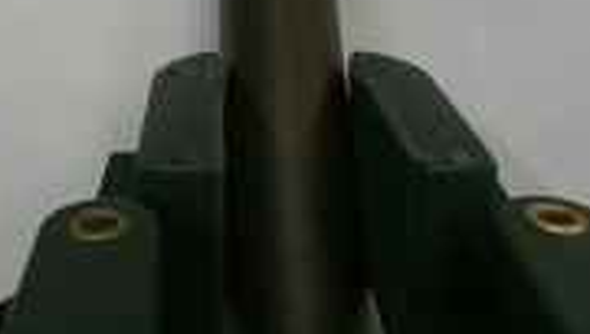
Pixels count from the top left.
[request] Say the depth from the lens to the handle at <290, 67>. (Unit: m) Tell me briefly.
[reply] The camera is 0.091 m from the handle at <290, 67>.
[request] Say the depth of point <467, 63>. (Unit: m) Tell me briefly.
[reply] The camera is 0.120 m from point <467, 63>.
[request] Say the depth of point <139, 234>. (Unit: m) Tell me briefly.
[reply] The camera is 0.063 m from point <139, 234>.
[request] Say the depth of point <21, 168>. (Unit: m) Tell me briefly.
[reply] The camera is 0.109 m from point <21, 168>.
